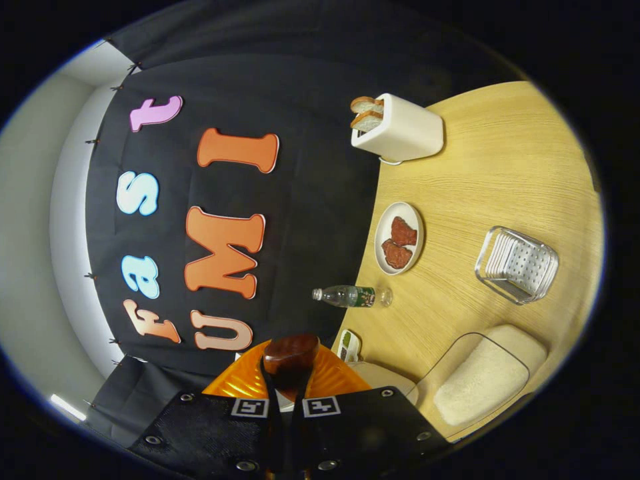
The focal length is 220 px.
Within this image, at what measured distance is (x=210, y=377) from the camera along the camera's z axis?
84.9 centimetres

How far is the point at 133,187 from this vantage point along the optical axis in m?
0.586

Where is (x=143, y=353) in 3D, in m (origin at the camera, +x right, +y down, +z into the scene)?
(-1.001, 0.775, 0.758)

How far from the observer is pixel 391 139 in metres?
0.378

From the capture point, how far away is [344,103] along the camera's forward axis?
663mm

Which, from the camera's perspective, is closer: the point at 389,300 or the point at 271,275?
the point at 389,300

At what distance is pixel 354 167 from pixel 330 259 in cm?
39.8

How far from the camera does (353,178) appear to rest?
29.43 inches

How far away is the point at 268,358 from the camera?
0.278 ft

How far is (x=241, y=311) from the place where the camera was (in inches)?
31.49

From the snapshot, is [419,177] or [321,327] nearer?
[419,177]

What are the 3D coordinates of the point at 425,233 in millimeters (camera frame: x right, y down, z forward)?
(249, -19, 460)

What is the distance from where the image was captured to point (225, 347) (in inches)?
33.32

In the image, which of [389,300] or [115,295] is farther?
[115,295]

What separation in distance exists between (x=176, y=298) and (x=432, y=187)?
101.0cm

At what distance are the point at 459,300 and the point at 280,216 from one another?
61.4 centimetres

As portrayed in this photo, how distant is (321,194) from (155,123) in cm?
75.8

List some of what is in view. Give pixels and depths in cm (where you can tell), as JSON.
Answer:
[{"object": "table", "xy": [489, 181]}, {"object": "dark wooden spoon", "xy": [291, 353], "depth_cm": 8.7}, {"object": "clear mesh chopstick holder", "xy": [519, 263]}]
